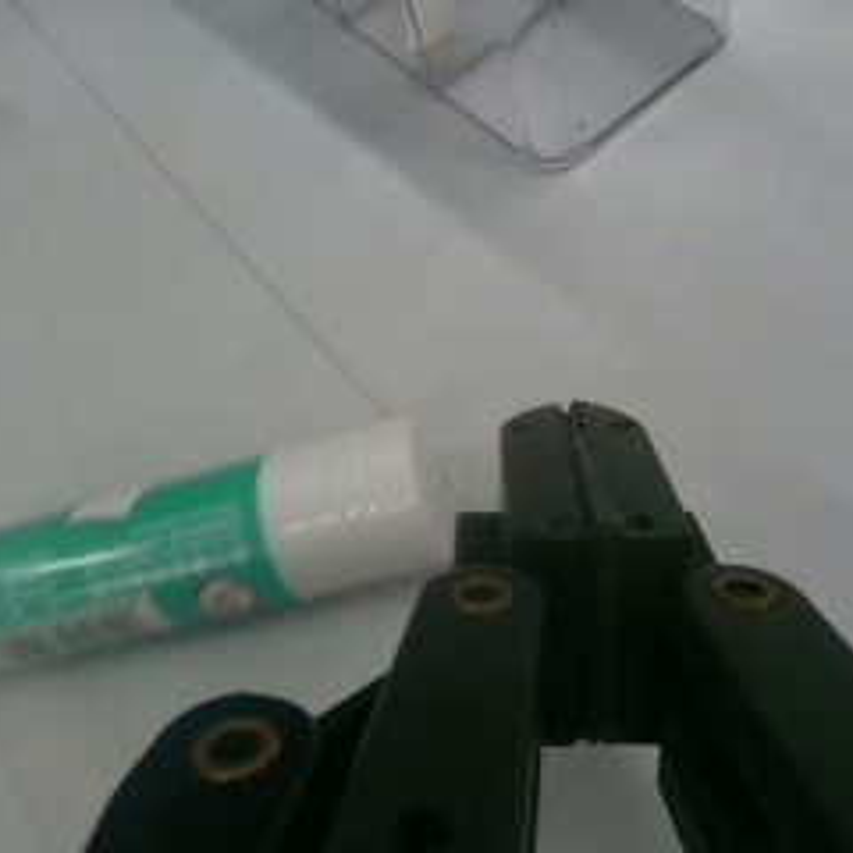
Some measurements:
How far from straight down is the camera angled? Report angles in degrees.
29

